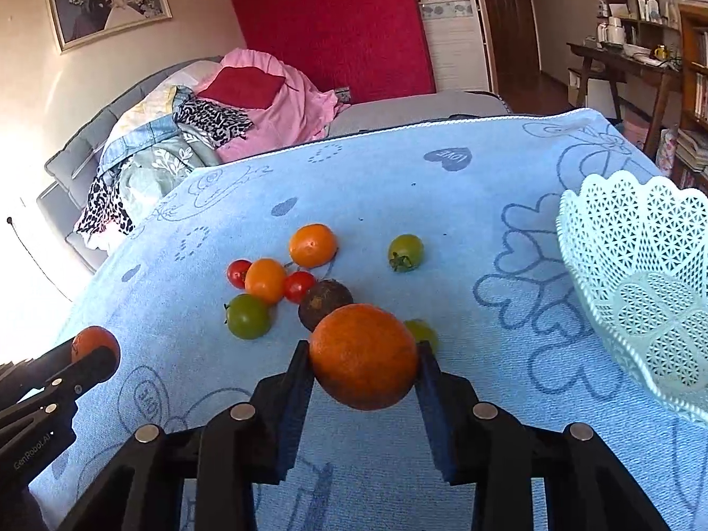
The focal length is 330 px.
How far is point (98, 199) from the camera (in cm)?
119.9
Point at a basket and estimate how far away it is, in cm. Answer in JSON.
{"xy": [623, 240], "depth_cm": 19.1}
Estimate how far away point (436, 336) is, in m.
0.190
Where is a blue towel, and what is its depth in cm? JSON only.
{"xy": [363, 525], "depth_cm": 12.9}
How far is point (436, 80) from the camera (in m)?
2.766
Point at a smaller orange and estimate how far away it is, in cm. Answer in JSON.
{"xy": [312, 245], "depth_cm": 27.4}
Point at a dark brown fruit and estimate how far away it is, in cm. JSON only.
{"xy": [327, 295], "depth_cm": 22.3}
